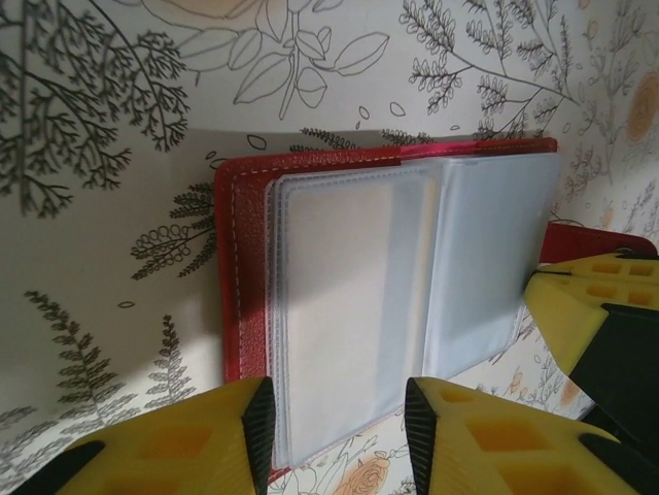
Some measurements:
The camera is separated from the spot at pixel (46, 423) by 4 inches.
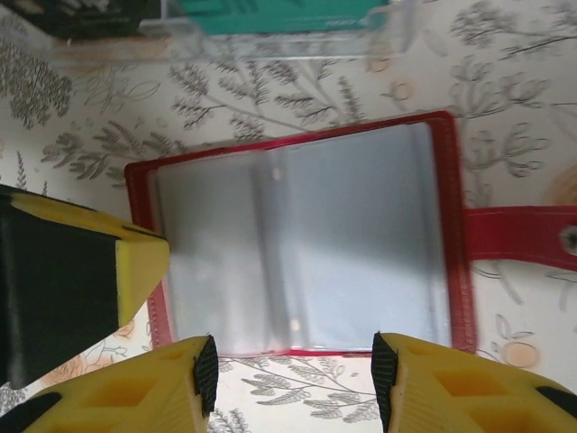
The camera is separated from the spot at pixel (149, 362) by 3 inches.
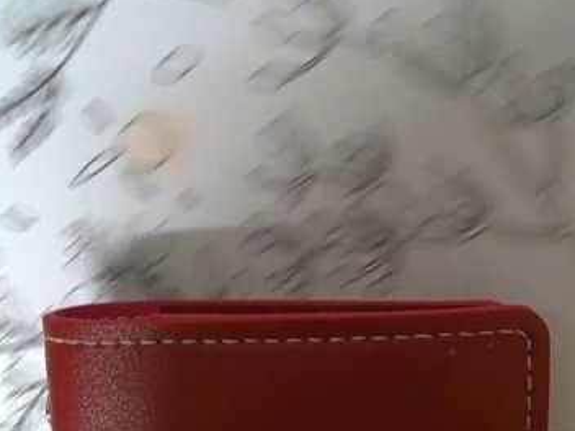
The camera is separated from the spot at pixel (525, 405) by 3 inches.
